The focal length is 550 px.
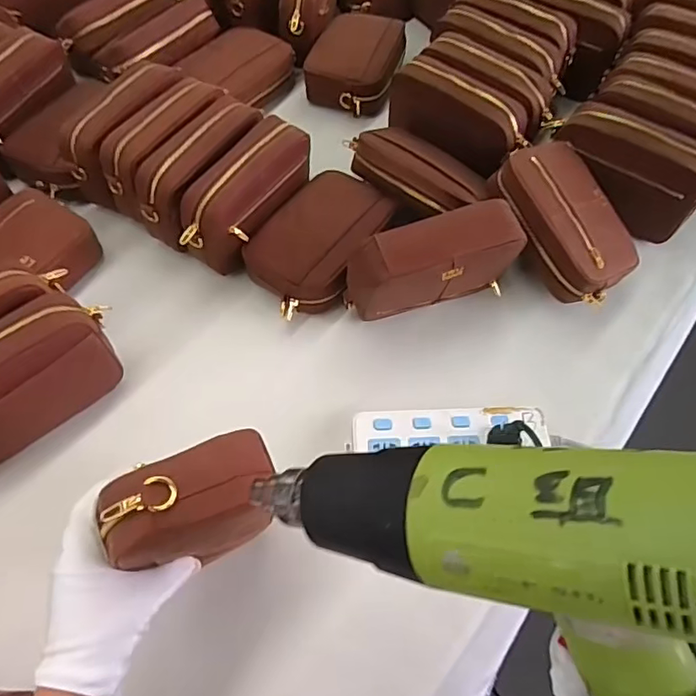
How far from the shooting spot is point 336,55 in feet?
2.621

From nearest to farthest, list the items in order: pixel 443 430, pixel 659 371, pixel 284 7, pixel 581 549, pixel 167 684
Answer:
pixel 581 549
pixel 167 684
pixel 443 430
pixel 659 371
pixel 284 7

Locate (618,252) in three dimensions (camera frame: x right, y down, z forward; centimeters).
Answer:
(30.8, -10.9, 62.4)

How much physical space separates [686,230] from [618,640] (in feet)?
2.017

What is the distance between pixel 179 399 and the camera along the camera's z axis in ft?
2.051

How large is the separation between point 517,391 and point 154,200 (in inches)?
18.42

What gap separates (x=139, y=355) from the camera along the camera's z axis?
2.090 ft

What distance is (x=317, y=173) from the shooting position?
72.0 cm

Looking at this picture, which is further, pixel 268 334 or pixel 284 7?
pixel 284 7

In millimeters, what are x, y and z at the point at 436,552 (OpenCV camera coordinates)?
(39, 90, 242)

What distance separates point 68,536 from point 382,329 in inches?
16.12

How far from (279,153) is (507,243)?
0.925 ft

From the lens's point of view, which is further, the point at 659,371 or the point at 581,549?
the point at 659,371

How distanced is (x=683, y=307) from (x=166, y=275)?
0.643 m

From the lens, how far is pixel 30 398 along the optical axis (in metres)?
0.538

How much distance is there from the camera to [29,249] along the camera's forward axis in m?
0.630

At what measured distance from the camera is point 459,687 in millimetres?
482

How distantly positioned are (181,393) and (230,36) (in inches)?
22.28

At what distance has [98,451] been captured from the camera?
59.2 cm

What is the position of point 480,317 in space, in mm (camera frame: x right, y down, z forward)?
(161, -37, 663)

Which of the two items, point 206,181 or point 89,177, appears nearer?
point 206,181

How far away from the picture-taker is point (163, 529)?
0.364 m

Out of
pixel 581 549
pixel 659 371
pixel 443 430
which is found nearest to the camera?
pixel 581 549
